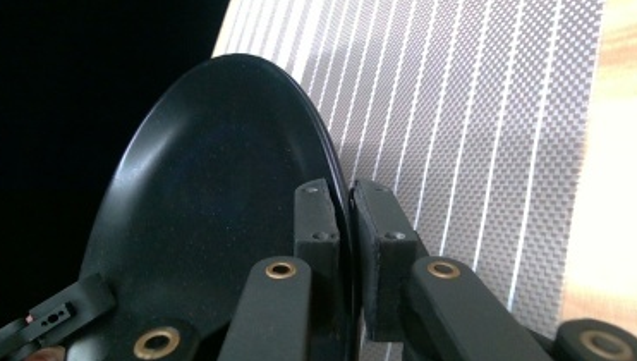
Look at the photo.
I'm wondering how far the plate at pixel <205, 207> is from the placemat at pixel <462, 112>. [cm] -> Roughly 12.5 centimetres.
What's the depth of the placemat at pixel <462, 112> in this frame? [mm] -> Roughly 145 millimetres.
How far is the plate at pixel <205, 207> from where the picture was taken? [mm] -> Roughly 185 millimetres.
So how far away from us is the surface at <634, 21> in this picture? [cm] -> Roughly 11.3 centimetres.
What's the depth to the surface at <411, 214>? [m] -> Roughly 0.148 metres.
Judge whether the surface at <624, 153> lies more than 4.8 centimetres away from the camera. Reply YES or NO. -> YES.
